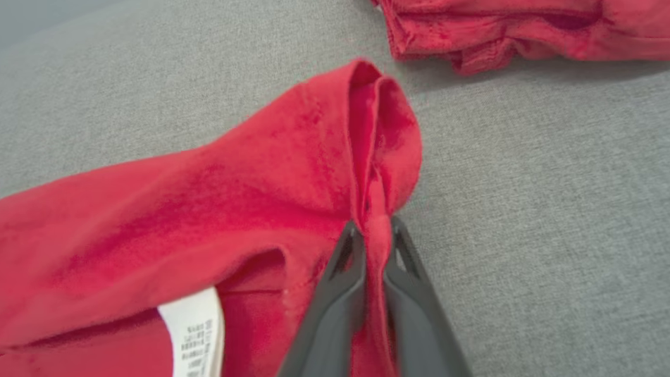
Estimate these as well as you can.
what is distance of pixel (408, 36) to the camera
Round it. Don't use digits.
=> sixteen centimetres
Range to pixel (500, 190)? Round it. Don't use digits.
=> fifteen centimetres
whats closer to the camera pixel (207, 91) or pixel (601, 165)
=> pixel (601, 165)
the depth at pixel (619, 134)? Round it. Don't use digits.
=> fifteen centimetres
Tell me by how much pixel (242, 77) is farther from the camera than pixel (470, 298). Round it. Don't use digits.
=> nine centimetres
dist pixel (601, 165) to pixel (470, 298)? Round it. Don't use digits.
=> nine centimetres
